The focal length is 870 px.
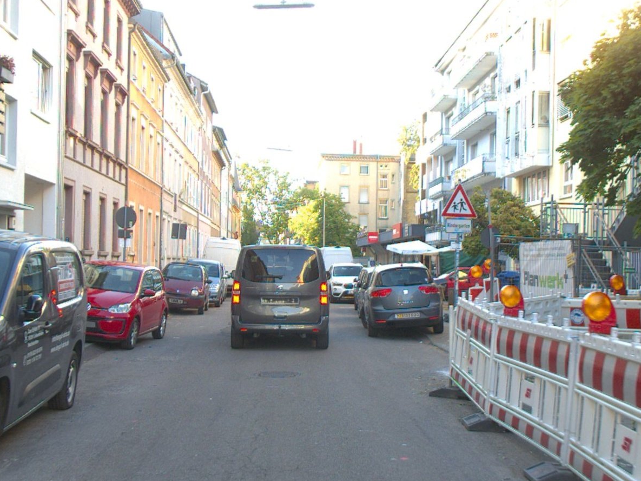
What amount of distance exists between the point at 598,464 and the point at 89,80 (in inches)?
957

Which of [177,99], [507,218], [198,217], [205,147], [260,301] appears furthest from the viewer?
[205,147]

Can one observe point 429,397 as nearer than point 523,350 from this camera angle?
No

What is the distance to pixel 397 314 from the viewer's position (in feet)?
62.4

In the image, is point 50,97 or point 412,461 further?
point 50,97

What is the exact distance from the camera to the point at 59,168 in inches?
924

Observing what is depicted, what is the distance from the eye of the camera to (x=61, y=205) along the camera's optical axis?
2350 centimetres

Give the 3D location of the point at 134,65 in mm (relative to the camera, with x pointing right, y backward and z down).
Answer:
(-7673, -36018, -6873)

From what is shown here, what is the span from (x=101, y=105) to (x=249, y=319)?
51.8ft

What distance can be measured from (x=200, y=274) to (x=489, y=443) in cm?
2054

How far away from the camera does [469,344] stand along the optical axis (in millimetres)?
10047

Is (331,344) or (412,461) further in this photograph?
(331,344)

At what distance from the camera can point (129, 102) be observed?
3403cm

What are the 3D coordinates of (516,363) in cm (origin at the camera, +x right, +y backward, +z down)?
(182, -814, 109)

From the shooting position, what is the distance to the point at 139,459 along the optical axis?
6.97 m

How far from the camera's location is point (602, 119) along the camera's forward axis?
11322 mm

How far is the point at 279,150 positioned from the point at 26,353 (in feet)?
125

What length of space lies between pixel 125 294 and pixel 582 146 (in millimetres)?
8590

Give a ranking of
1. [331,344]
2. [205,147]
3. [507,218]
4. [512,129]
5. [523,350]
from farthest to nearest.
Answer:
[205,147], [512,129], [507,218], [331,344], [523,350]

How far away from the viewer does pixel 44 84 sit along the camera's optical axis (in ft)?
75.0

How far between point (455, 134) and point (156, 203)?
57.2 ft

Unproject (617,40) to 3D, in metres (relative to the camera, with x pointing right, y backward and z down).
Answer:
(4.26, -12.64, -2.73)

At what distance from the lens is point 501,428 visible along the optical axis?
335 inches
